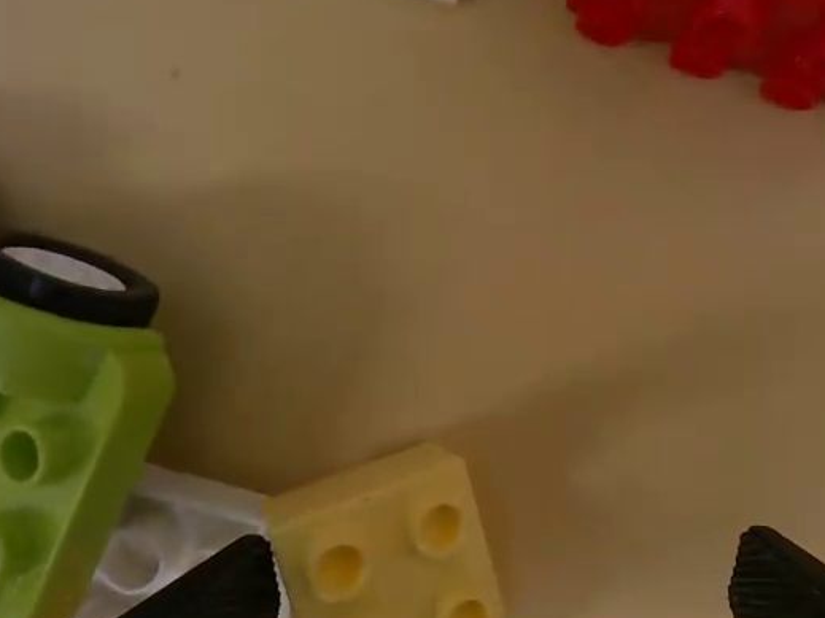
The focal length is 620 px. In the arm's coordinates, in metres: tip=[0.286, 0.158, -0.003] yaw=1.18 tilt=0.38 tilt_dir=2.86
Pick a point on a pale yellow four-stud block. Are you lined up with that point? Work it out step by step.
Pale yellow four-stud block: at (396, 574)
Where the gripper would land: (512, 505)
Gap right in the picture ≈ -0.017 m
Gap up in the picture ≈ -0.003 m
Picture right, in the arm's axes = (cos(yaw), sin(yaw)) = (cos(1.18), sin(1.18)) = (0.381, 0.925)
Picture up, in the arm's axes = (-sin(yaw), cos(yaw)) = (-0.925, 0.381)
Move = gap right · picture right + gap up · picture up = -0.017 · (0.381, 0.925) + (-0.003) · (-0.925, 0.381) = (-0.004, -0.017) m
New position = tip + move = (0.286, 0.158) + (-0.004, -0.017) = (0.282, 0.141) m
Length of the move = √((-0.004)² + (-0.017)²) = 0.017 m
Lined up (within 0.02 m)? 0.017 < 0.02, so yes
